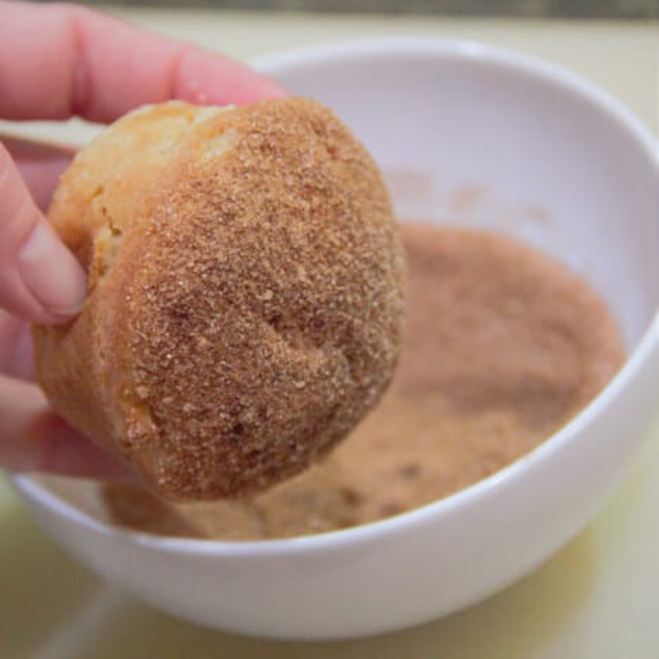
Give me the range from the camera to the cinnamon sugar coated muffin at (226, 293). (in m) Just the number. 0.228
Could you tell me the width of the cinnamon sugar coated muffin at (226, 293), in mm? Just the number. 62
